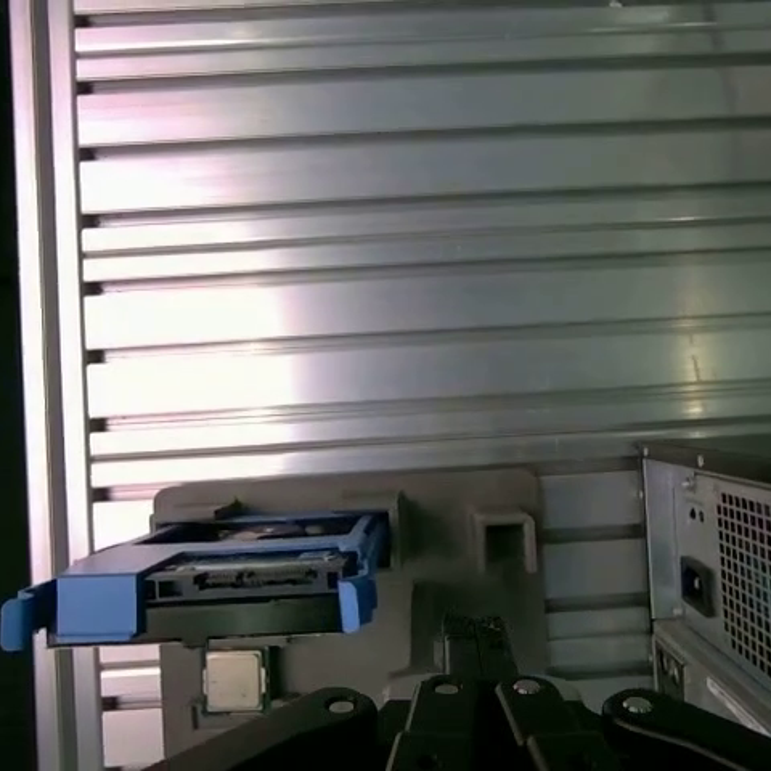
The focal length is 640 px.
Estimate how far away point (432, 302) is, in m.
0.37
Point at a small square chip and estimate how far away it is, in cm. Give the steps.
Position in the image: (233, 680)
Opposite edges: (204, 681), (267, 681)
Apparent size = 267 − 204 = 63 px
True size ≈ 3.4 cm
Distance = focal length × true size / apparent size = 640 × 3.4 / 63 = 34.5 cm
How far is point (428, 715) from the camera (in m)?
0.10
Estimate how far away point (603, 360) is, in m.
0.37
